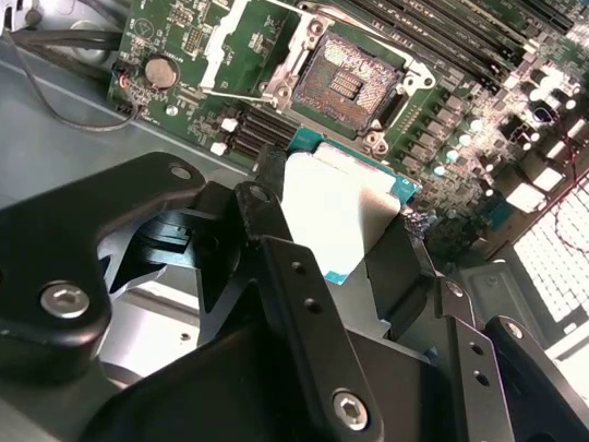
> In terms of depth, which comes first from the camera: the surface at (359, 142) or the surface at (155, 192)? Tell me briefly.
The surface at (155, 192), I think.
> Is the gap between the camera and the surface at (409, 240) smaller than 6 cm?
no
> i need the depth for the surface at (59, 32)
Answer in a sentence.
That's 28.7 cm.
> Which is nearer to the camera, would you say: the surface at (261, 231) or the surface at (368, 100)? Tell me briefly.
Should be the surface at (261, 231).
